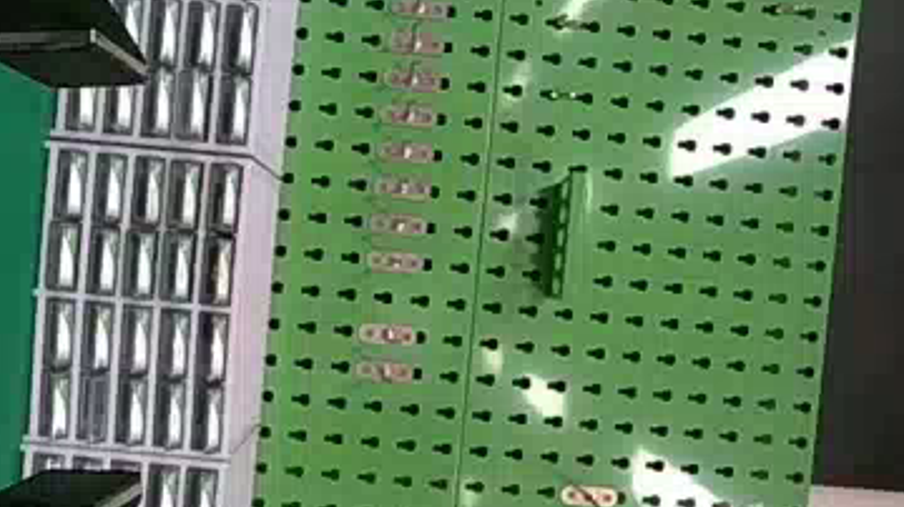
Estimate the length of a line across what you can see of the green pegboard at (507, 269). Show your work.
Real size ~ 76.5 cm
Edge pixels: (280, 251), (828, 295)
Size in pixels = sqrt((828 - 280)**2 + (295 - 251)**2) = 550 px
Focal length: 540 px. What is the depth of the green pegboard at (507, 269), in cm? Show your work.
Distance = focal length * real size / size in pixels = 540 * 76.5 / 550 = 75.1 cm
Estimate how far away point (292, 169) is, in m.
0.740
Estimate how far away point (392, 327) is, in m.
0.743
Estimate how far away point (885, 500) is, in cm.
86.3
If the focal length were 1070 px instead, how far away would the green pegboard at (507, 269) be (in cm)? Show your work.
Distance = focal length * real size / size in pixels = 1070 * 76.5 / 550 = 148.8 cm
